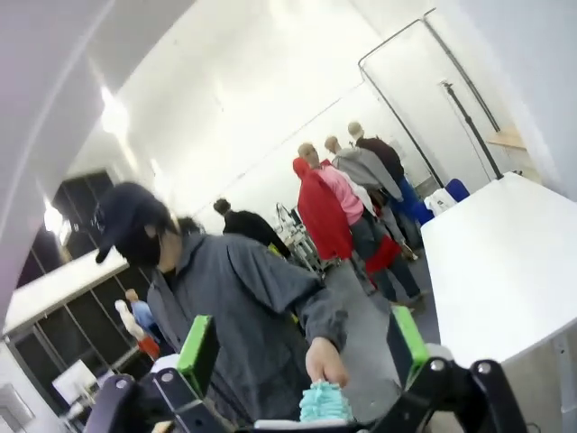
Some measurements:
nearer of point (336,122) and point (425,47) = point (425,47)
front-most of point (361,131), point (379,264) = point (379,264)
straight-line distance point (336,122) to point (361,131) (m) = 1.76
